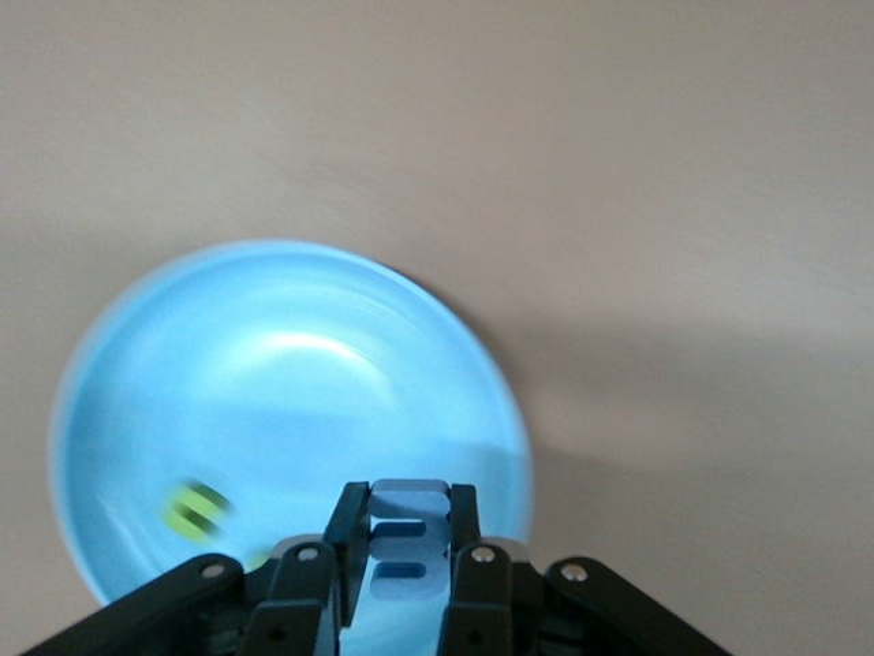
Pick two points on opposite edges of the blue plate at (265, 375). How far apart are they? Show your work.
Physical span ≈ 18.7 cm
Edge pixels: (54, 440), (498, 373)
Span in the image = √((498 − 54)² + (440 − 373)²) = 449 px
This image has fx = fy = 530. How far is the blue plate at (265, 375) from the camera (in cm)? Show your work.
Depth = focal length × physical span ÷ span in the image = 530 × 18.7 ÷ 449 = 22.1 cm
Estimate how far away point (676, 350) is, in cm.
23.5
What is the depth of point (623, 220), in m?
0.230
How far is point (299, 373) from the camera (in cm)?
23.7
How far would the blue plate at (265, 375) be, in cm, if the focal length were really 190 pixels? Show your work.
Depth = focal length × physical span ÷ span in the image = 190 × 18.7 ÷ 449 = 7.9 cm
